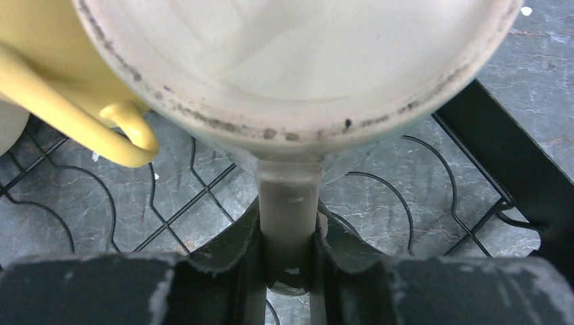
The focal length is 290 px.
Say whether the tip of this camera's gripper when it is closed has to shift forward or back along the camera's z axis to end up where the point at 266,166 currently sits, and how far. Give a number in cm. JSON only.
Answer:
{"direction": "back", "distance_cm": 7.4}

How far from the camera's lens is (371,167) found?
0.20 meters

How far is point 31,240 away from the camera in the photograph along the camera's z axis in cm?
21.5

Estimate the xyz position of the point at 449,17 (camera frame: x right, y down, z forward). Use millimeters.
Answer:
(34, -31, 62)

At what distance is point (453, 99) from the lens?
0.510 feet

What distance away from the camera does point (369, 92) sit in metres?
0.06

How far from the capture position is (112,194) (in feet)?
0.70

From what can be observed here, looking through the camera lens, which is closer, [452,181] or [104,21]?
[104,21]

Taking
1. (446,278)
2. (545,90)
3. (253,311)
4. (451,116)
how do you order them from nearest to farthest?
1. (446,278)
2. (253,311)
3. (451,116)
4. (545,90)

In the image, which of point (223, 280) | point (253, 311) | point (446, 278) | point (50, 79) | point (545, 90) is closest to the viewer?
point (446, 278)

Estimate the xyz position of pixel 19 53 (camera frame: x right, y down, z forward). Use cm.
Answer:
(-10.1, -4.1, 10.8)

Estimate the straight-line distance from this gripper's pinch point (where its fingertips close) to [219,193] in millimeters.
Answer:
78

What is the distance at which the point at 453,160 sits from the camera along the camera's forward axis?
201mm

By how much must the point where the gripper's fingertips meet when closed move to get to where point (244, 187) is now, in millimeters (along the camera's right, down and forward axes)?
(-32, -1, 59)

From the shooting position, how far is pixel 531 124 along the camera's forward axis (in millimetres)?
199

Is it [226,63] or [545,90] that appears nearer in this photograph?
[226,63]

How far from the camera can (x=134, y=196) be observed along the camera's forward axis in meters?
0.21

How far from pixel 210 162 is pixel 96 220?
0.10 m

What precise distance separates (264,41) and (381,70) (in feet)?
0.09

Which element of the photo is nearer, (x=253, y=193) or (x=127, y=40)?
(x=127, y=40)

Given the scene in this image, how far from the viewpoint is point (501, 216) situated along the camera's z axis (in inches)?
7.59

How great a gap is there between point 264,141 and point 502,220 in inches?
7.91

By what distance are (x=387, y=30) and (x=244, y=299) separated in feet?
0.24

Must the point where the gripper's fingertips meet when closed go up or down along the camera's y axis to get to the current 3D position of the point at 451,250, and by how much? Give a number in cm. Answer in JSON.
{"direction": "down", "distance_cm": 3.3}

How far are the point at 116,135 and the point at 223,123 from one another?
0.344ft

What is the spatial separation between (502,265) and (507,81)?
0.22m

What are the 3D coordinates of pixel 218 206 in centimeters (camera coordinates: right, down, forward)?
(-5.2, 3.1, 20.8)
